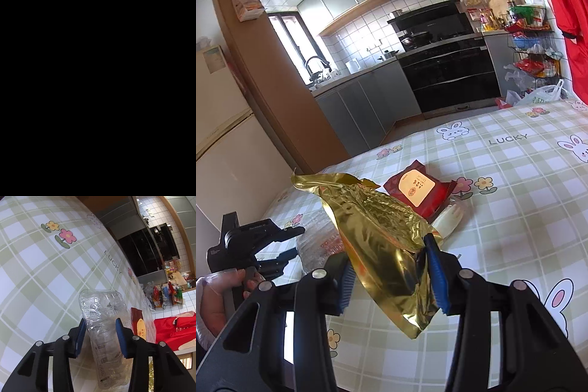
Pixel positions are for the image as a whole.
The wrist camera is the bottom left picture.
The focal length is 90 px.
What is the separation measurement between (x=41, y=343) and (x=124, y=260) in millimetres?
393

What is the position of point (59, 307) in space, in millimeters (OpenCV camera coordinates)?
(-52, 18, 116)

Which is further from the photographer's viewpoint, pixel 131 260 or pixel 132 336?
pixel 131 260

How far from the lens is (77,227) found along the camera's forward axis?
0.595ft

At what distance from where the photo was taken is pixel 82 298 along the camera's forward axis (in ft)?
0.474

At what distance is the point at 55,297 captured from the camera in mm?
115

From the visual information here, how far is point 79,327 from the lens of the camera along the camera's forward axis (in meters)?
0.096

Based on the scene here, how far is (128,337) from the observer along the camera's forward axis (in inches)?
3.09

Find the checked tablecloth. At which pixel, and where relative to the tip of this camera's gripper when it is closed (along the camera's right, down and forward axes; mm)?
(33,263), offset (-90, -79, -33)

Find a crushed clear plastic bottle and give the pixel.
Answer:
(105, 331)

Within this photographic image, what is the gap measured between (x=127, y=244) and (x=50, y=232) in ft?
6.187

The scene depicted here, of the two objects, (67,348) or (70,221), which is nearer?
(67,348)

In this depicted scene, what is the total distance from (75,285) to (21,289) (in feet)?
0.276

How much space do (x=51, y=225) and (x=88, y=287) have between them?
5.72 inches

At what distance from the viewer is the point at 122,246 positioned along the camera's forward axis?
1705 mm

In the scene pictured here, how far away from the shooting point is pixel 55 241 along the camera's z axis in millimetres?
130

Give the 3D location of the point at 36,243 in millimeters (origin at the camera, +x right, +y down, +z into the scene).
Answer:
(-94, -76, 101)

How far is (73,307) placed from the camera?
0.134m
